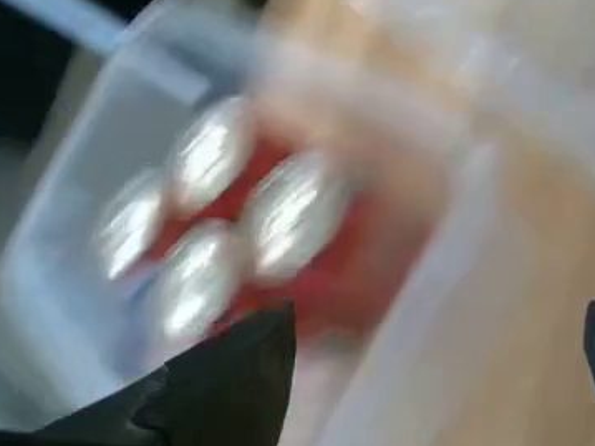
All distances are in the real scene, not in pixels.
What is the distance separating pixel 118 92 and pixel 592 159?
287mm

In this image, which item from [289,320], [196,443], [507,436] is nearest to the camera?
[196,443]

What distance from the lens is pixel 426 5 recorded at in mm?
399

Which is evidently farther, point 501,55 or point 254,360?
point 501,55

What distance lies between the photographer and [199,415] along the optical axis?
0.221 ft

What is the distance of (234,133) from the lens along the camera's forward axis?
0.30 m

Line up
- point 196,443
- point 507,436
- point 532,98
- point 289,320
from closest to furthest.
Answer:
point 196,443, point 289,320, point 507,436, point 532,98

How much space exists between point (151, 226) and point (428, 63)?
0.728ft

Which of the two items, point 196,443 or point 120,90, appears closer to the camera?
point 196,443

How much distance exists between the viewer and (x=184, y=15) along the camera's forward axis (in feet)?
1.09

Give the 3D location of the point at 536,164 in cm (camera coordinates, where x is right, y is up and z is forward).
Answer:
(14.9, 3.7, 31.6)

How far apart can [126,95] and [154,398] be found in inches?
12.10

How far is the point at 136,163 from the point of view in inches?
14.38

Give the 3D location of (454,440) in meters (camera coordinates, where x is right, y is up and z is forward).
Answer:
(0.095, -0.131, 0.310)

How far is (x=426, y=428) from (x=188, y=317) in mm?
160

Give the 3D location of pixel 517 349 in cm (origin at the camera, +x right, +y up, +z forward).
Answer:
(12.9, -7.4, 29.7)

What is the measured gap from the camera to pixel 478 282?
323 millimetres

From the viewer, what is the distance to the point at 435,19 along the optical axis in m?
0.39

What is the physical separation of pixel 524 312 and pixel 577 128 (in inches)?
4.61

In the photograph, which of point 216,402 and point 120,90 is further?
point 120,90

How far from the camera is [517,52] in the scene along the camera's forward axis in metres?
0.34

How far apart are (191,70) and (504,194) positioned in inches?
8.28

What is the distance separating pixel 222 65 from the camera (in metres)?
0.35
